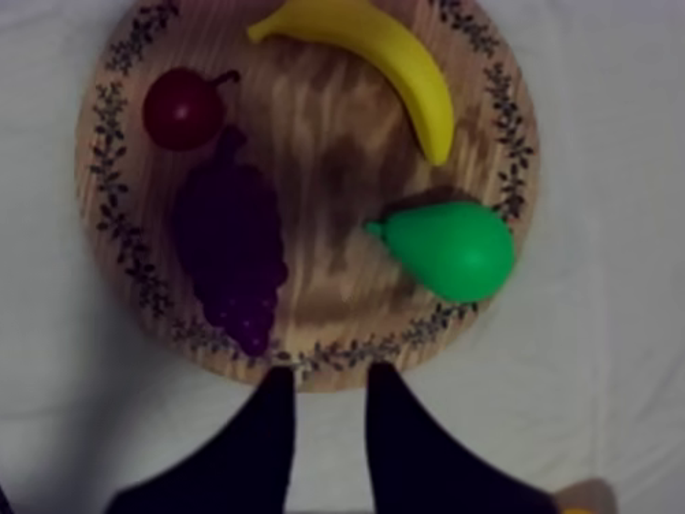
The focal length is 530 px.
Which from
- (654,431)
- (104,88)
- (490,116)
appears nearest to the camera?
(104,88)

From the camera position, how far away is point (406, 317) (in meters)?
0.326

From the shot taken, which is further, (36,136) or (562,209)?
(562,209)

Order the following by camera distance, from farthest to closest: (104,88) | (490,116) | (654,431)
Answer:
(654,431)
(490,116)
(104,88)

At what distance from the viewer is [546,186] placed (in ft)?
1.112

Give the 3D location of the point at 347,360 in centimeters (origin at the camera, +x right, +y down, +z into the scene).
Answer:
(0.3, 6.4, 32.4)

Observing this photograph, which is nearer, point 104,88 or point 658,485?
point 104,88

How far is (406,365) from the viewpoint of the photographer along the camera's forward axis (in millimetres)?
330

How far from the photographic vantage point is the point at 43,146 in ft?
0.940

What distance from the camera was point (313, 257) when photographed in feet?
1.035

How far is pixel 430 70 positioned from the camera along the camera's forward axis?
0.273 metres

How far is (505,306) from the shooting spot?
0.349 metres

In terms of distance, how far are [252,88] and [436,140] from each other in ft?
0.362

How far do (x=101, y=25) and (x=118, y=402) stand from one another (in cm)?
24.0

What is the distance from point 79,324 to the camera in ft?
1.015

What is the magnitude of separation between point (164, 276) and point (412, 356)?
160mm

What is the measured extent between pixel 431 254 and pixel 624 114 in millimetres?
195

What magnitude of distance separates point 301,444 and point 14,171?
0.258 m

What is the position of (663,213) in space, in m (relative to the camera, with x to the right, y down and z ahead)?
(0.252, -0.034, 0.363)

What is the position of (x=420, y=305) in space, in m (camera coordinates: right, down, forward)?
(0.048, 0.030, 0.326)

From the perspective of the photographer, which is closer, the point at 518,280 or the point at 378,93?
the point at 378,93

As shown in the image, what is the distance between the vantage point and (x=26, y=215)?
29.2cm

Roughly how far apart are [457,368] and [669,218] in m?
0.211
